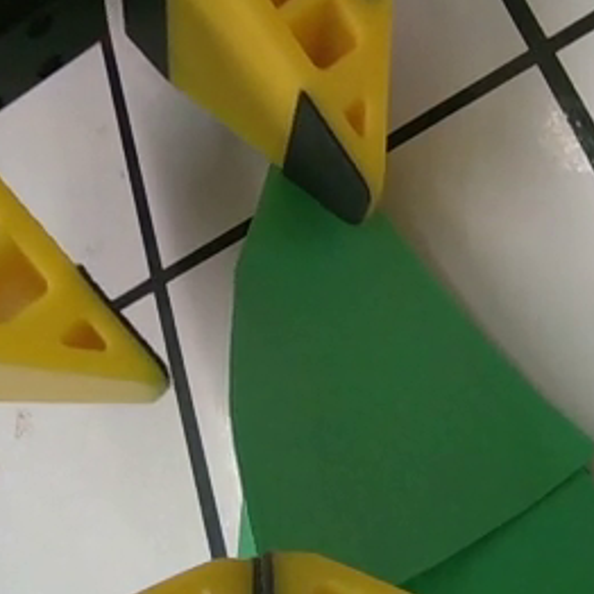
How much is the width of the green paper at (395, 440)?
6.7 centimetres

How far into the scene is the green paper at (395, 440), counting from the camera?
15.8 centimetres

